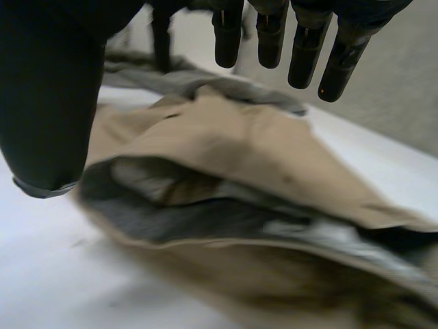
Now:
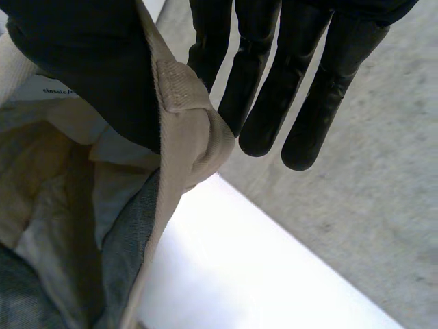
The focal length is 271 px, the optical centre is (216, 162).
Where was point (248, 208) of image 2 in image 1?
[417, 154]
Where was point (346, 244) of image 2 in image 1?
out of view
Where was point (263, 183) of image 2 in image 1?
[431, 122]
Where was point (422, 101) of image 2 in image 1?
out of view
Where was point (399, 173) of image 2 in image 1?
out of view
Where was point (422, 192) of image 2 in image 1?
out of view
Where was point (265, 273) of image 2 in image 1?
out of view
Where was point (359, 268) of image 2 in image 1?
out of view
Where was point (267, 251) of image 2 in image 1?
out of view
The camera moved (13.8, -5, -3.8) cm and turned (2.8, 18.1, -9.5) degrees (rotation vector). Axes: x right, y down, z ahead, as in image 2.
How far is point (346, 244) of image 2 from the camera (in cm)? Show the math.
Same point in image 1: out of view, so can't triangulate
Depth ~ 62.5 cm
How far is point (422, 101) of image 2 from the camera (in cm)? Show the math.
Same point in image 1: out of view, so can't triangulate
Depth ~ 54.0 cm
